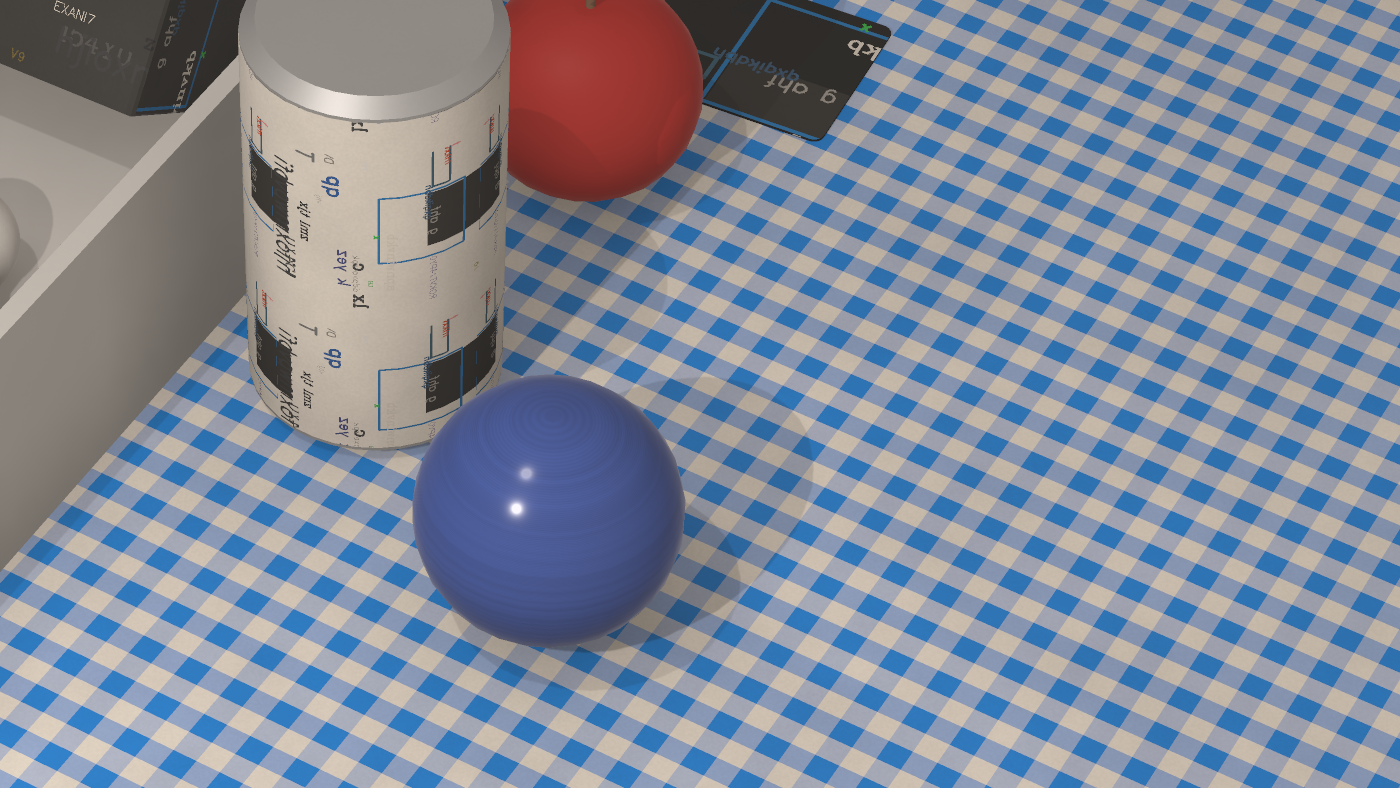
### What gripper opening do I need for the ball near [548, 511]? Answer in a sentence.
My estimate is 2.6 inches.

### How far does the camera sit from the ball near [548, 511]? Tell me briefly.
Maybe 41.4 inches.

